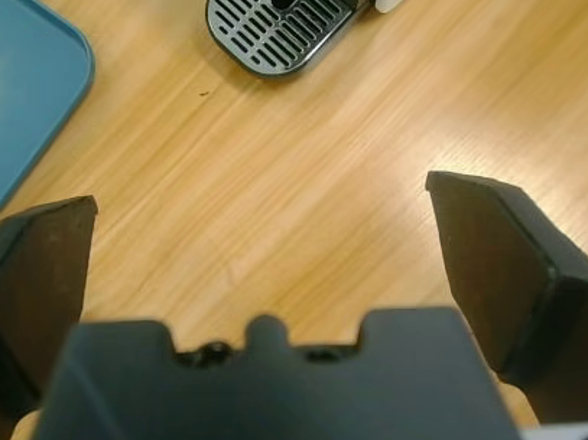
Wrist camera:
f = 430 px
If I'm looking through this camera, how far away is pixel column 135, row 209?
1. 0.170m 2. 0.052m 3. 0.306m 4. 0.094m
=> 3. 0.306m
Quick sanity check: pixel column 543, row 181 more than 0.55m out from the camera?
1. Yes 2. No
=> 2. No
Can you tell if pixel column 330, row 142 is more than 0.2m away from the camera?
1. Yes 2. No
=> 1. Yes
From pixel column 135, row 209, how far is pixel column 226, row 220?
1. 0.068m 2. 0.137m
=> 1. 0.068m
